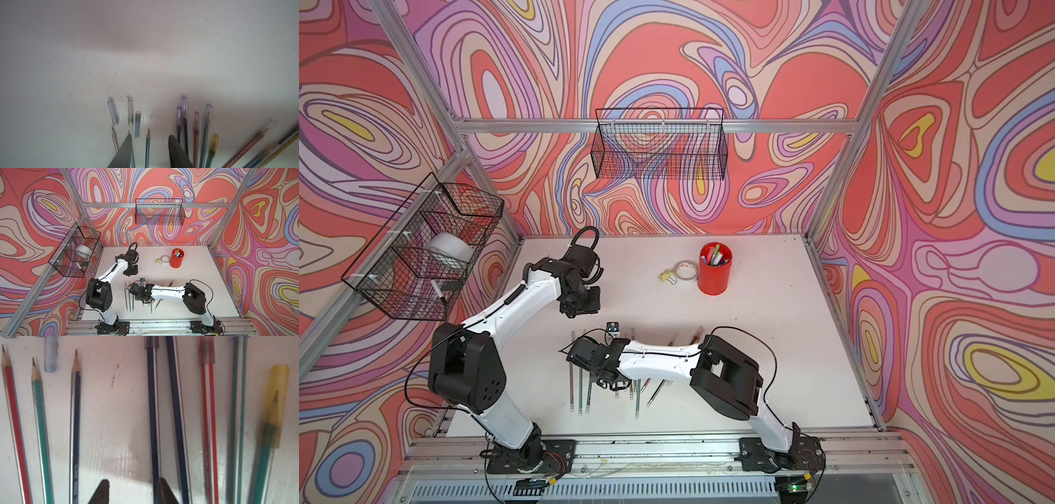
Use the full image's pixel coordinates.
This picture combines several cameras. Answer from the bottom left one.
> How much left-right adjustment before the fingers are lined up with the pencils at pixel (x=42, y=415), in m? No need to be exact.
I'd say 0.08m left.
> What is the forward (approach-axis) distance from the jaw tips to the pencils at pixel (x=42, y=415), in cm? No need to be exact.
About 6cm along the axis.
